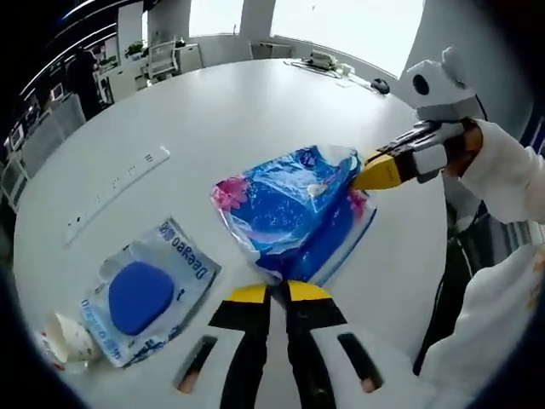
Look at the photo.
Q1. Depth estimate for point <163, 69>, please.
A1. It's roughly 70.5 in from the lens.

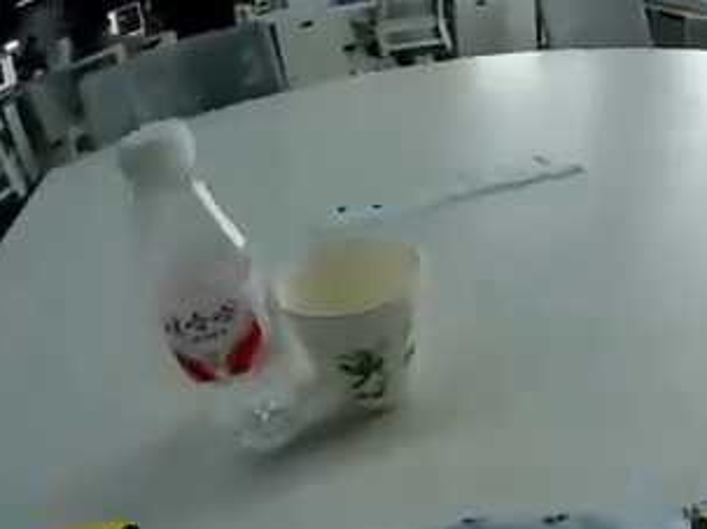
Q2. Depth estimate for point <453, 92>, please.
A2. It's roughly 30.5 in from the lens.

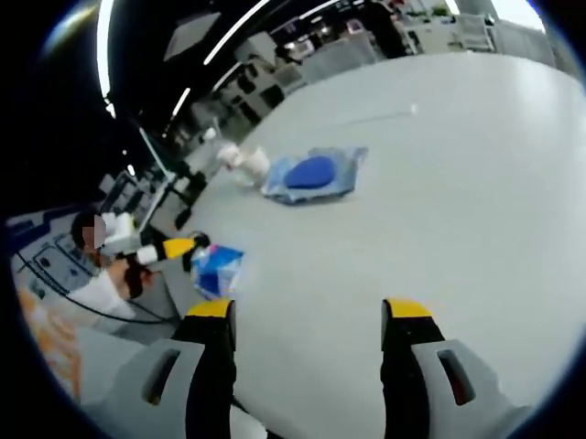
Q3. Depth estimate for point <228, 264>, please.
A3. It's roughly 11.4 in from the lens.

